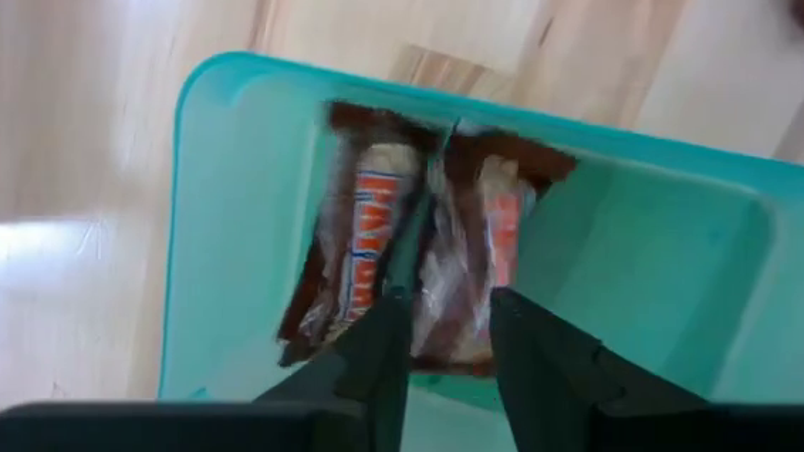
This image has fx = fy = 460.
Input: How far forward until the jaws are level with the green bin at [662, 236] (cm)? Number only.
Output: 5.5
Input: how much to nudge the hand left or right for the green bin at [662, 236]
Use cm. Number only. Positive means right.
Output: +8.0
